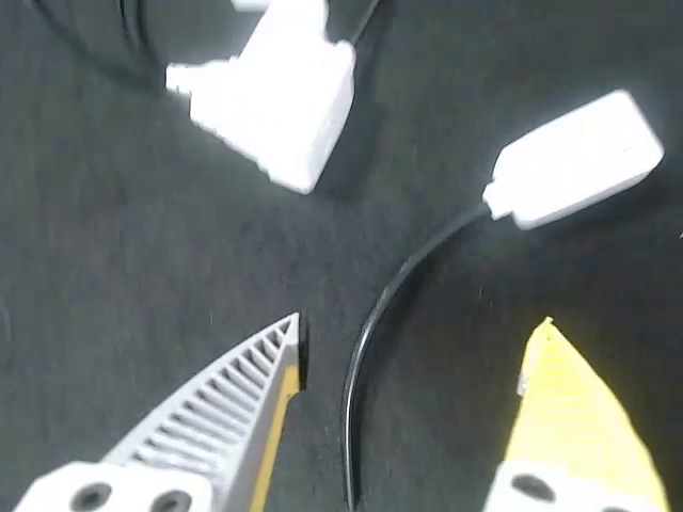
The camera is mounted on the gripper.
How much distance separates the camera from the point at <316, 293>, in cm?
19.5 centimetres
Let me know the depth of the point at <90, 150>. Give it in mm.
228 millimetres
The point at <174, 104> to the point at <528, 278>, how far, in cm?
17.3 centimetres
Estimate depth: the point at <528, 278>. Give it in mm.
184 millimetres
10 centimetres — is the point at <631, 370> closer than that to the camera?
nope
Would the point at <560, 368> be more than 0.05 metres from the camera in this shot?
yep
